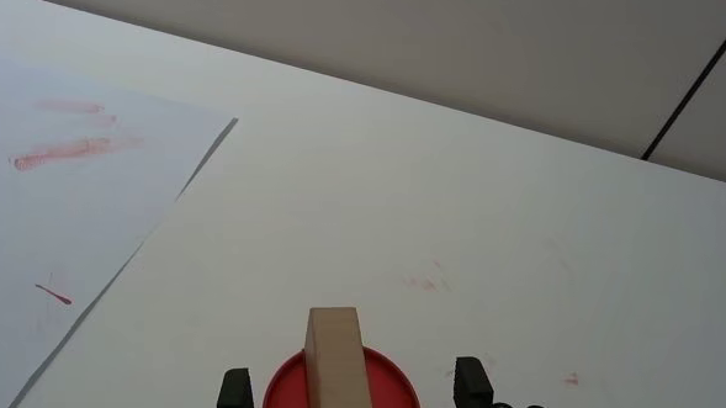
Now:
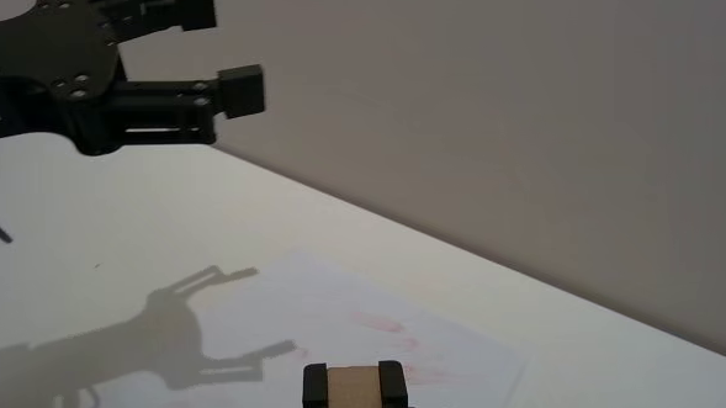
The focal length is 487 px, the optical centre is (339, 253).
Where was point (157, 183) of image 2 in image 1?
out of view
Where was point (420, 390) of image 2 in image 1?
[116, 157]
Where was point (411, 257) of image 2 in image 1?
[116, 46]
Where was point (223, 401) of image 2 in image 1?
out of view
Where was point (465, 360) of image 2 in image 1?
[168, 128]
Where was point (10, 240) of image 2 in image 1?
out of view
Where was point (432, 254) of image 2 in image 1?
[141, 42]
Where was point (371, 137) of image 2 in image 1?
out of view
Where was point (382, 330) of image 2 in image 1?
[75, 113]
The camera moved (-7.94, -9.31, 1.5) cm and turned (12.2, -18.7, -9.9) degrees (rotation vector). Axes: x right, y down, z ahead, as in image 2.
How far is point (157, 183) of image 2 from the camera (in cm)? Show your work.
Match in image 1: out of view, so can't triangulate
Estimated depth ≈ 49.8 cm
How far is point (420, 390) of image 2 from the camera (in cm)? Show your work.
Match in image 1: (116, 157)
Lens distortion: small
Without the rotation = (116, 157) rotated by (-12.2, 18.7, 9.9) degrees = (300, 246)
Parallax in y = 246 − 390 = -144 px
Pixels from centre = 246 − 253 = -7 px
Depth = (focal length × move down − pixels from centre × move ahead) ÷ parallax = (487 × (-9.31) − (-7) × 1.5) ÷ (-144) = (-4533.97 − (-10.5)) ÷ (-144) = -4523.47 ÷ (-144) = 31.4 cm
